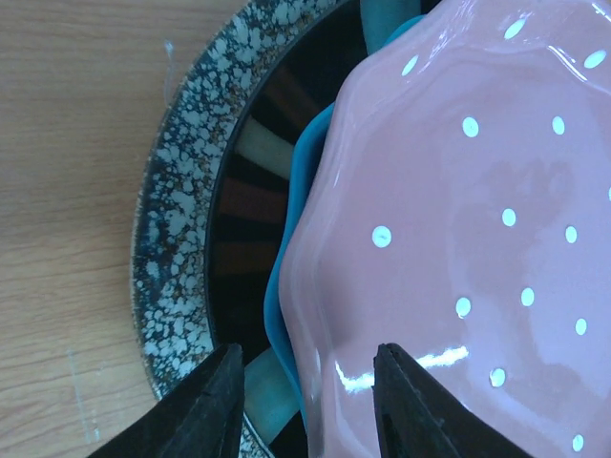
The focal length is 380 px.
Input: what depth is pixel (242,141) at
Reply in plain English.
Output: The distance from the camera to pixel (242,141) is 4.6 inches.
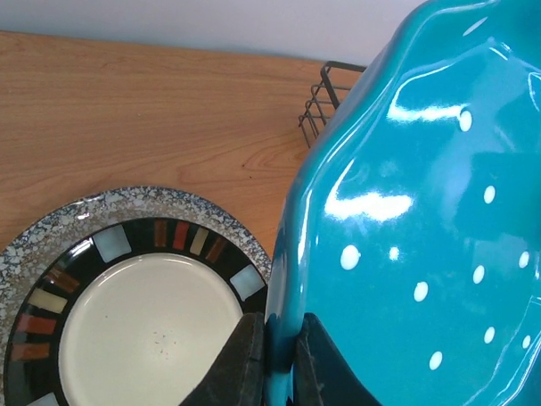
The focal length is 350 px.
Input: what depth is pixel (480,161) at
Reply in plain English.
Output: The distance from the camera to pixel (480,161) is 5.9 inches.
